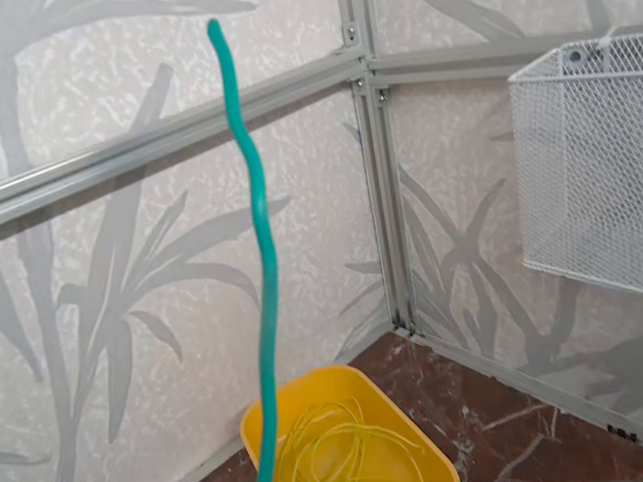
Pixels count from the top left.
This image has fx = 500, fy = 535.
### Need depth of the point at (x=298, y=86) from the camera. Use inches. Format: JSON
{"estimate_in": 24.2}

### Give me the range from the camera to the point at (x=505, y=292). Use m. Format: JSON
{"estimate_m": 0.709}

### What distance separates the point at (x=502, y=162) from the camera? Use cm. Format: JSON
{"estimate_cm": 63.7}

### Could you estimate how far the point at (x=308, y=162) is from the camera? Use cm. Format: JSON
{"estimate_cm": 69.4}

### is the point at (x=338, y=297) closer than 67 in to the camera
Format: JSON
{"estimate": true}

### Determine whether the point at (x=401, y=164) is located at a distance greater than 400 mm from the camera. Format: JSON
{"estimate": true}

